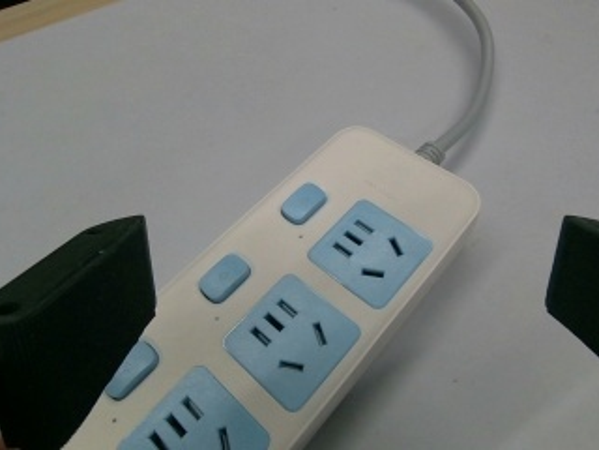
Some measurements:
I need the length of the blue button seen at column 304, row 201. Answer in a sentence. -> I make the blue button seen at column 304, row 201 about 1.7 cm.
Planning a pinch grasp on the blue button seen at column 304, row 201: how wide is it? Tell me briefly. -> Probably around 1.2 cm.
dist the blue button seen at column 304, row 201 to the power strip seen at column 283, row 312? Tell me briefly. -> About 4.4 cm.
